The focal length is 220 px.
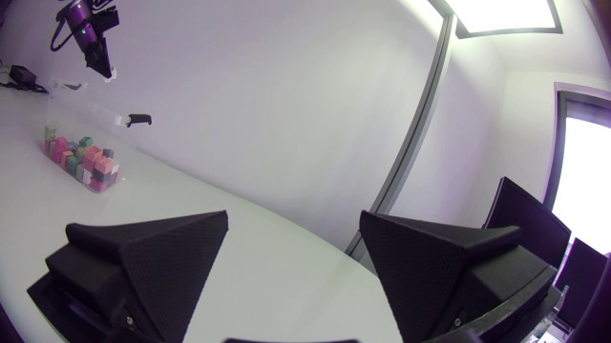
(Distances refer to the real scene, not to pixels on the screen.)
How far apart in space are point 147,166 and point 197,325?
0.556m

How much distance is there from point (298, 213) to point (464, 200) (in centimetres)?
132.1

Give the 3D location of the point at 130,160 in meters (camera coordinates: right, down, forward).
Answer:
(-0.529, 0.000, 0.543)

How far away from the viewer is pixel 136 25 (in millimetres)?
549

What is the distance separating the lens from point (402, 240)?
2.58 inches

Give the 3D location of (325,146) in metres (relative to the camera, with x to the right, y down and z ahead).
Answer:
(0.113, -0.058, 0.866)

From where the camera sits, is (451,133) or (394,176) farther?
(451,133)

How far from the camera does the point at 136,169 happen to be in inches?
20.45

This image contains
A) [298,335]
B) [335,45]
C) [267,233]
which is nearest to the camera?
[298,335]

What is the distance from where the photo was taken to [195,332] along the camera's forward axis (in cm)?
19.0

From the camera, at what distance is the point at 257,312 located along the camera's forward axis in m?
0.287

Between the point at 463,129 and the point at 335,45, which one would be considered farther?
the point at 463,129

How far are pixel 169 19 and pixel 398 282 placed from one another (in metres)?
0.944

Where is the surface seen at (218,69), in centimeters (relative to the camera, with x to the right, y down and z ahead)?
(-28.2, -32.9, 69.6)

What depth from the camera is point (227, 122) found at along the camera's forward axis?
2.447 ft

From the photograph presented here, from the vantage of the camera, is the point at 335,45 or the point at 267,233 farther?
the point at 335,45

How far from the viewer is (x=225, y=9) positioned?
64.6 centimetres

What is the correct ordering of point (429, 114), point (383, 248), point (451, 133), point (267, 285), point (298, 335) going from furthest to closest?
point (451, 133)
point (429, 114)
point (267, 285)
point (298, 335)
point (383, 248)

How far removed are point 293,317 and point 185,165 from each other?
25.25 inches

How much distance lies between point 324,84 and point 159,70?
63.7 centimetres

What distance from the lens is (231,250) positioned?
435 millimetres

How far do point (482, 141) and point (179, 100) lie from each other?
6.365 ft

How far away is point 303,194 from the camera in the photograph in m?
0.882
